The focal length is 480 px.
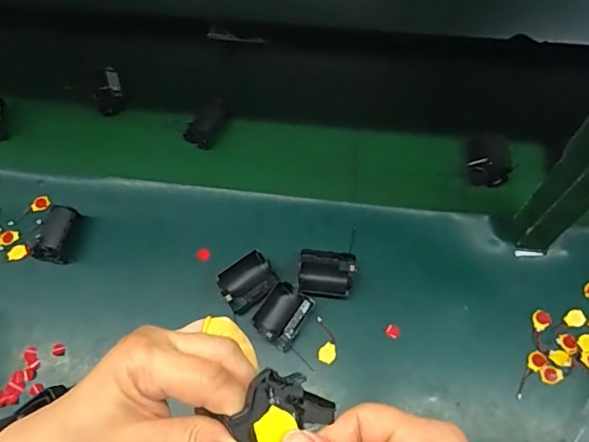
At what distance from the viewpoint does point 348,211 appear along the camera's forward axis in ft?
2.168

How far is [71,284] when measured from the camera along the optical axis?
25.75 inches

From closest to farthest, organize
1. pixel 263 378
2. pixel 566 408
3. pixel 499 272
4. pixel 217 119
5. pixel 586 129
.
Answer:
pixel 263 378 → pixel 586 129 → pixel 566 408 → pixel 499 272 → pixel 217 119

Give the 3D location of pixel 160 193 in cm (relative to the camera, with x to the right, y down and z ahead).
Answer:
(-19.1, -3.9, 68.7)

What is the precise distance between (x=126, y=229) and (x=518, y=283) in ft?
1.738

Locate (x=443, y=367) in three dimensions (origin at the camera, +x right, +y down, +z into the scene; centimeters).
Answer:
(17.7, 17.5, 57.6)

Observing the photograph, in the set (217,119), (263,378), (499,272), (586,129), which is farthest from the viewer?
(217,119)

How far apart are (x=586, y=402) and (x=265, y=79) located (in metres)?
0.659

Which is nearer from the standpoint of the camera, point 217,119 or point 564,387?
point 564,387

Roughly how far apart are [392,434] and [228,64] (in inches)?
29.02

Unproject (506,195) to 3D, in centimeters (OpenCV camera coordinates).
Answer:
(30.4, -3.7, 69.5)

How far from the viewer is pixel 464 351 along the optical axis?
588mm

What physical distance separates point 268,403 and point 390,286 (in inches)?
16.25

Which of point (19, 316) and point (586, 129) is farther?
point (19, 316)

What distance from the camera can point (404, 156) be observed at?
720 mm

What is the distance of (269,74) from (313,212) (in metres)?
0.304

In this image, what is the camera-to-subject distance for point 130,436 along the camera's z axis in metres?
0.227

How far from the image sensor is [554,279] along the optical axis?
0.622 meters

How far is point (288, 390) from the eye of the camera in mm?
241

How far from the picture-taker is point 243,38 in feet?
2.743

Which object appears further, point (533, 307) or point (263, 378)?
point (533, 307)

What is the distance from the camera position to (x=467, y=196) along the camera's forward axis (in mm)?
702

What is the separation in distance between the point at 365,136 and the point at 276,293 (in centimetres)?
27.9
